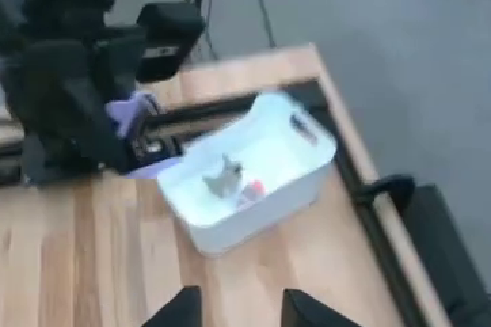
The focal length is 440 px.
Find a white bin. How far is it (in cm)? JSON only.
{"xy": [274, 140], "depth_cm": 59.9}
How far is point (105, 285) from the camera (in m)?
0.534
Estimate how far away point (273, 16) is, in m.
2.236
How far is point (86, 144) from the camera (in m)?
0.264
